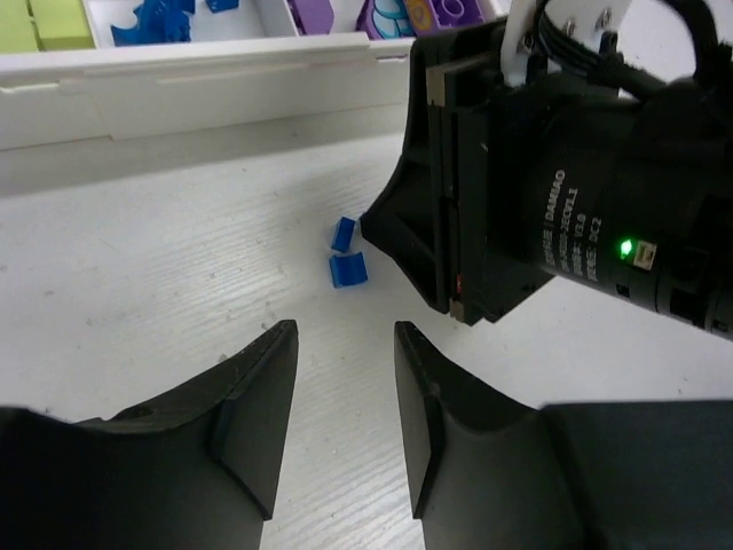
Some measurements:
Prompt: Sweeping your eyes across the image from left to right, which do you reach first, the small blue lego at (347, 268) or the lime-green brick at (62, 25)?
Response: the lime-green brick

Prompt: Treating the image as a 2D array with row 0 at the bottom, is the small blue lego at (347, 268) in a higher-numbered row than the lime-green brick at (62, 25)?
Response: no

Prompt: Discarding the one that sits higher in the picture, which of the small blue lego at (347, 268) or the lime-green brick at (62, 25) is kept?
Response: the small blue lego

Prompt: A crop window is centered on the small blue lego at (347, 268). To re-center it on the lime-green brick at (62, 25), which way should it slide, left or right?
Response: left

